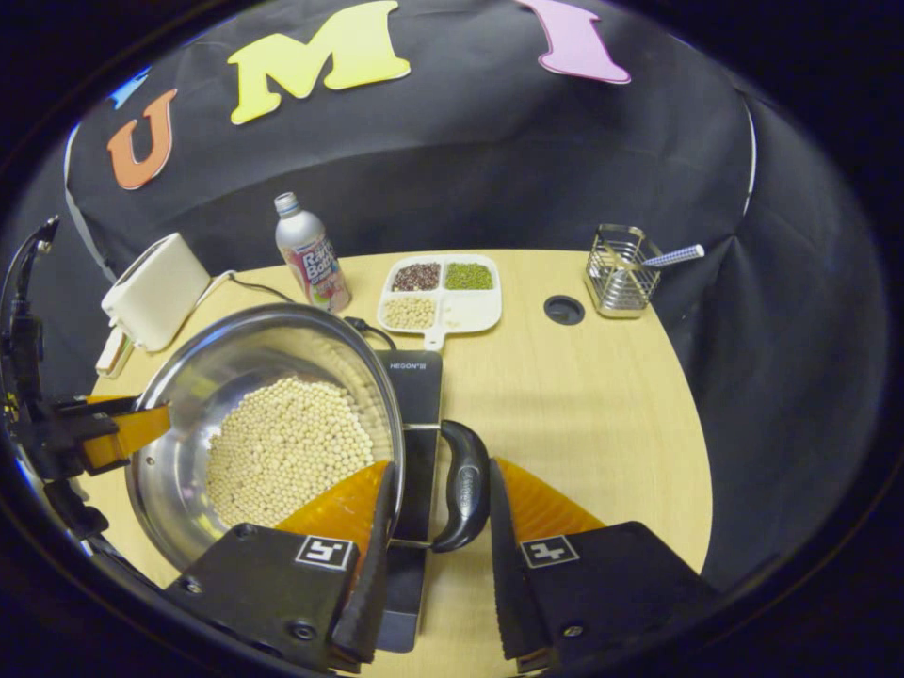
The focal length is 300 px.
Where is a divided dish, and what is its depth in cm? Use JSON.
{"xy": [443, 292], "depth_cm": 39.2}
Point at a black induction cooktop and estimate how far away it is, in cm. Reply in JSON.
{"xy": [416, 406], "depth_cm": 25.2}
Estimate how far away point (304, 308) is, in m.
0.206
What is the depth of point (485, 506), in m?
0.113
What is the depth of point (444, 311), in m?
0.369
